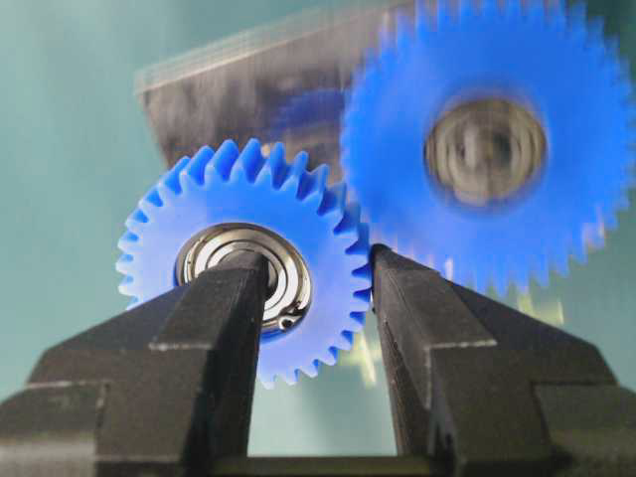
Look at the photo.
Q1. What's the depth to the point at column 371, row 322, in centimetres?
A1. Roughly 27.1 centimetres from the viewpoint.

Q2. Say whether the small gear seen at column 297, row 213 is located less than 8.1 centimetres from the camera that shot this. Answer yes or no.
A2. no

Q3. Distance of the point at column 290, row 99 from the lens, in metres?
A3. Around 0.226 metres.

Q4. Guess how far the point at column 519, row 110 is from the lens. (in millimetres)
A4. Somewhere near 180 millimetres.

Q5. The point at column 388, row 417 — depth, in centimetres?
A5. Its depth is about 28.5 centimetres.

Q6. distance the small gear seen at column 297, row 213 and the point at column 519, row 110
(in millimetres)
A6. About 70 millimetres.

